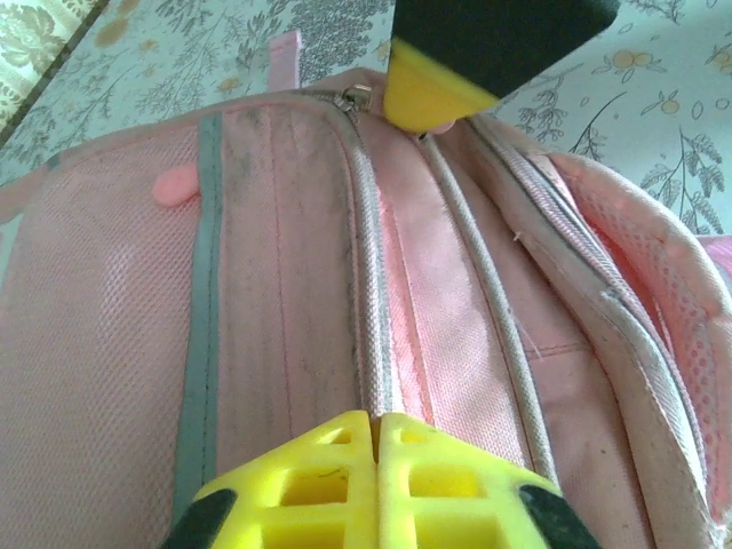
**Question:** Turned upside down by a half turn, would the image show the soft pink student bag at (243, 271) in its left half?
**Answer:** no

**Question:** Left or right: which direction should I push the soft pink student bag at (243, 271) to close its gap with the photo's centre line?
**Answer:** right

